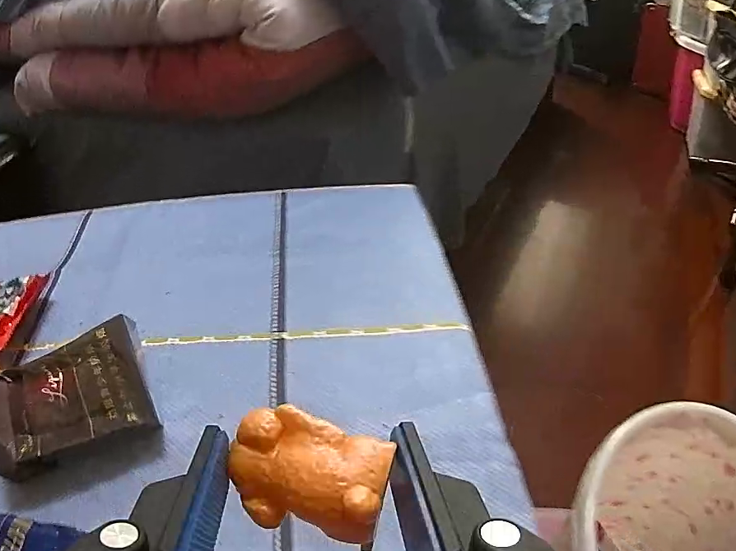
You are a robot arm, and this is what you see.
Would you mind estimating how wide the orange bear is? 2.3 cm
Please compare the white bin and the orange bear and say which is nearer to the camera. the orange bear
